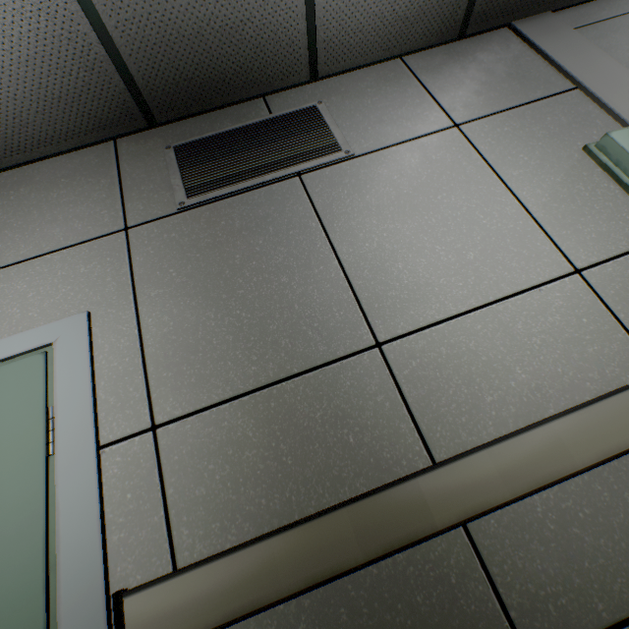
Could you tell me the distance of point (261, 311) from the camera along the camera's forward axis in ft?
4.44

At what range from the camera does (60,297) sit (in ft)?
4.73

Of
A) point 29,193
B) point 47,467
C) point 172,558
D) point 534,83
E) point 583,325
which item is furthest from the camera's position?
point 534,83

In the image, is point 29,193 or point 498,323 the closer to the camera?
point 498,323

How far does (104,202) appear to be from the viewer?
1657 mm

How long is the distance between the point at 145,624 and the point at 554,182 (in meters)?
2.36

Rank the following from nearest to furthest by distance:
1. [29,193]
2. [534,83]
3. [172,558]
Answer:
[172,558] < [29,193] < [534,83]

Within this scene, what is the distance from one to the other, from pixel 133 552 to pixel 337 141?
200 centimetres

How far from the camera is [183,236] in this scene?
154cm

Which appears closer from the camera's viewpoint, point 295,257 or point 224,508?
point 224,508

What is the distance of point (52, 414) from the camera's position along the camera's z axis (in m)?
1.21

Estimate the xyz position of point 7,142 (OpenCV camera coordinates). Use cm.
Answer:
(-163, -92, 167)

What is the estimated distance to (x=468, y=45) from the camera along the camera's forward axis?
202cm

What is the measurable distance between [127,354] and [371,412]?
1.02m

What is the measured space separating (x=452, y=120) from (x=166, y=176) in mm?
1608

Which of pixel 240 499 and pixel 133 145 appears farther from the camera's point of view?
pixel 133 145

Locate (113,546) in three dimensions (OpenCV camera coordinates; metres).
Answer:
(-0.67, 0.77, 1.04)

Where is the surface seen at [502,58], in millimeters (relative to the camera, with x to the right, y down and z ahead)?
(1164, -1584, 1945)

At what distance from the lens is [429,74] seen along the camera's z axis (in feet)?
6.31

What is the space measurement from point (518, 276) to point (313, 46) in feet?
5.51

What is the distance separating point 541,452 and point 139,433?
1.41m

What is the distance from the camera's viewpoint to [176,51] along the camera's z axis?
5.20 ft

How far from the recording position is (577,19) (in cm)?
205
